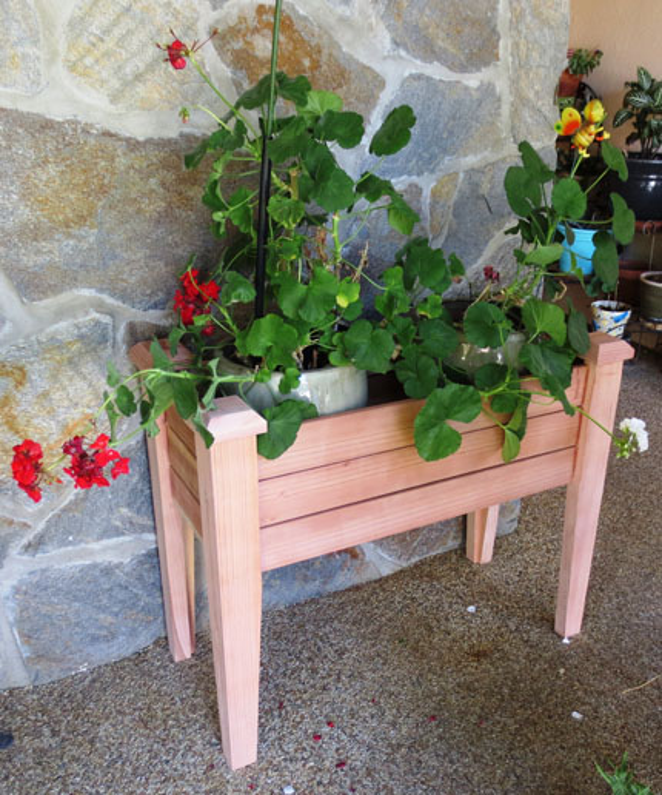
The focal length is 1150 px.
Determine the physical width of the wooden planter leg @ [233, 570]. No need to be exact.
0.1 meters
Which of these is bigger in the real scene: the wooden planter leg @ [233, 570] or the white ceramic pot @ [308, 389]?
the wooden planter leg
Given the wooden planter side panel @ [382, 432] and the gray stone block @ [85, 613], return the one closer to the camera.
the wooden planter side panel
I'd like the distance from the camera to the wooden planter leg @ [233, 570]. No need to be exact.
2.1 meters
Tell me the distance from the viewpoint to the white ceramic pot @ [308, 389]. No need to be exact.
2.1 meters
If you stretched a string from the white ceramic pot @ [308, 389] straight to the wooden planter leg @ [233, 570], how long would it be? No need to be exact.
0.4 meters
